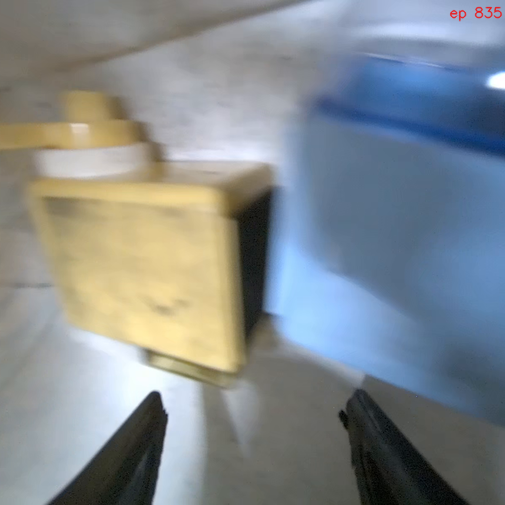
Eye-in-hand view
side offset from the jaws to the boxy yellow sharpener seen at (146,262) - Left: 3.4 centimetres
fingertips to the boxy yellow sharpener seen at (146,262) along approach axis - 1.0 centimetres
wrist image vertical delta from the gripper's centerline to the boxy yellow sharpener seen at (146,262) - Up: 4.7 centimetres
